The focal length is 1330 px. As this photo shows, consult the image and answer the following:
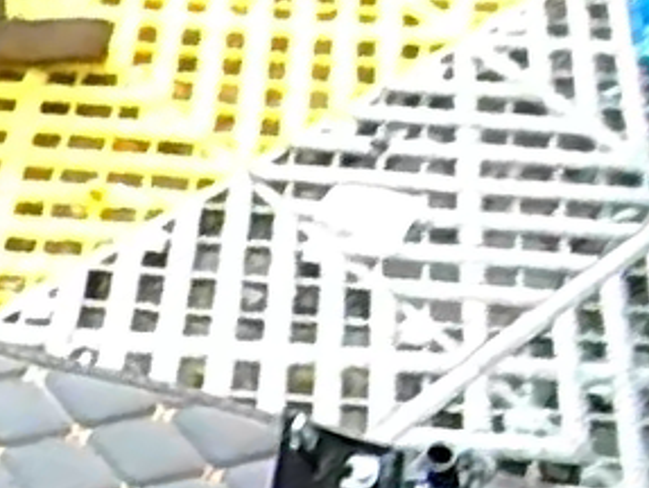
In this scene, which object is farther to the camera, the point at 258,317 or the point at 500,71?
the point at 500,71

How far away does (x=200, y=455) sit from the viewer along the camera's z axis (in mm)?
671

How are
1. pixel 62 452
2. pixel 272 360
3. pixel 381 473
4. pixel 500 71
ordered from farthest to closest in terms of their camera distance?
pixel 500 71, pixel 272 360, pixel 62 452, pixel 381 473

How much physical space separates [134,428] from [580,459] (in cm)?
23.6

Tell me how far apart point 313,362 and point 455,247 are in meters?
0.123

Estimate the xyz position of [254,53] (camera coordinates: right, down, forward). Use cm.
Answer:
(-4.8, -13.0, 91.6)

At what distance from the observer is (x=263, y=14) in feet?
3.097

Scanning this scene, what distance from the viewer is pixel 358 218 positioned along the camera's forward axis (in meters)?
0.812

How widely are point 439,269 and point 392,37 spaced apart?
22.6 centimetres

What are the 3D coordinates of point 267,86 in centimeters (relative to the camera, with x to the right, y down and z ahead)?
(-3.8, -10.5, 89.9)

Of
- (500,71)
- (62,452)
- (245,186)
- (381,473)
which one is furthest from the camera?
(500,71)

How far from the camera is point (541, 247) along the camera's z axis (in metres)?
0.810

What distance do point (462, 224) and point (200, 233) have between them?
0.160 metres

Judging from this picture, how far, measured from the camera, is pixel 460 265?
78.7 centimetres

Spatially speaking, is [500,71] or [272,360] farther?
[500,71]

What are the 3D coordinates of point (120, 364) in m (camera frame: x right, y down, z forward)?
(-0.113, 0.067, 0.733)

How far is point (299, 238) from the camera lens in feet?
2.618

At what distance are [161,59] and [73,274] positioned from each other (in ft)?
0.680

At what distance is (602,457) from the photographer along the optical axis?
2.325 feet

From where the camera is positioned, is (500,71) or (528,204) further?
(500,71)

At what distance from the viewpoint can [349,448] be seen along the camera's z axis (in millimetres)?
604

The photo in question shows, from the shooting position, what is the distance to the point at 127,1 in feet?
3.081

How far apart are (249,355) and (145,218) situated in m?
0.118
